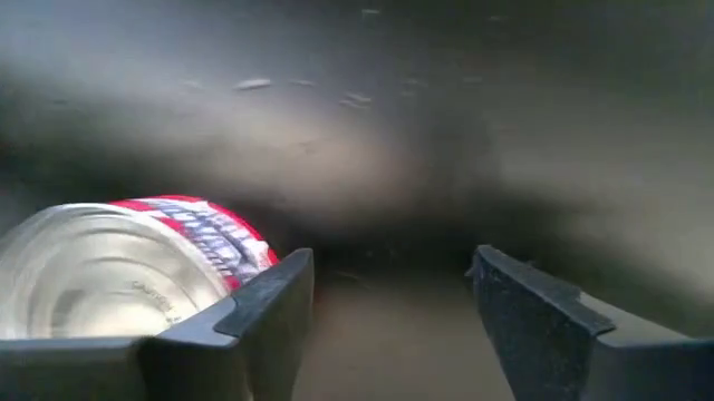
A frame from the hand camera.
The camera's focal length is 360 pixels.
Sideways move to line up with the tin at (123, 267), please. Reply in plain English. -> Just about 76 mm left.
Quick one: depth of the tin at (123, 267)? Reply in plain English. -> Depth: 97 mm.
